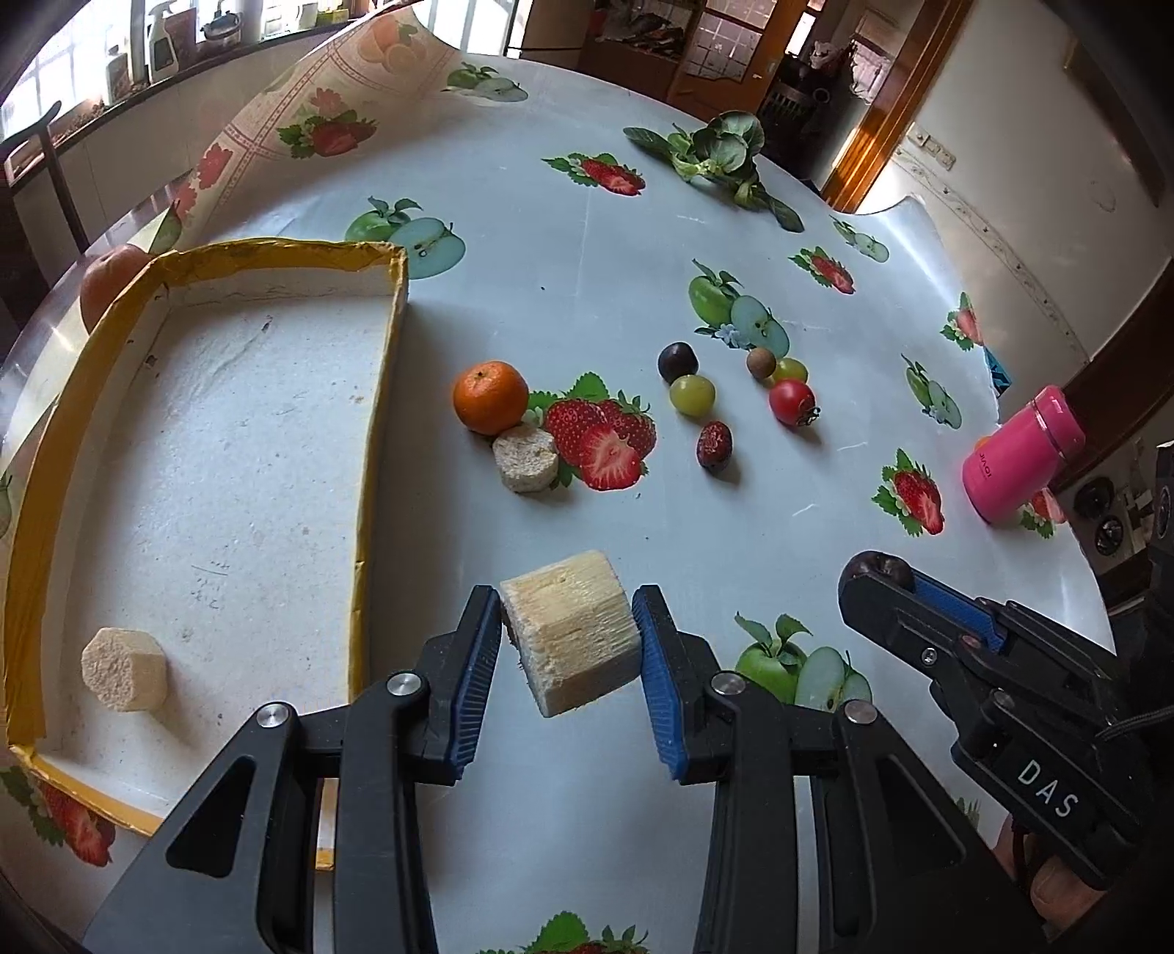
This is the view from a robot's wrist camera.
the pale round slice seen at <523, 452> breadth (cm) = 2.7
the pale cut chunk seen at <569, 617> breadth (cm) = 2.8
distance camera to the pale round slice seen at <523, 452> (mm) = 202
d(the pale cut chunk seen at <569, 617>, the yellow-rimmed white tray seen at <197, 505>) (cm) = 18.5
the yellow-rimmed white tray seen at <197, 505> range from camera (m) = 0.162
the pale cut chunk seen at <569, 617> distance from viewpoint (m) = 0.104
